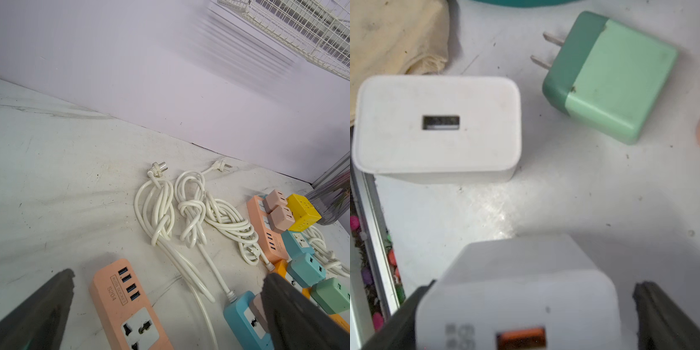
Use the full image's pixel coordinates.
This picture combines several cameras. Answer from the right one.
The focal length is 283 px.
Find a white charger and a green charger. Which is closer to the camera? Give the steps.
White charger: at (436, 128), depth ≈ 9.4 cm
Green charger: at (611, 77), depth ≈ 11.6 cm
Comparison: 9.4 < 11.6
Answer: white charger
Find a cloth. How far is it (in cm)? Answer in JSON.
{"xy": [362, 2], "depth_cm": 19.6}
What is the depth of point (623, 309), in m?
0.12
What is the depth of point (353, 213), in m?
0.20
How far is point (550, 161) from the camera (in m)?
0.14
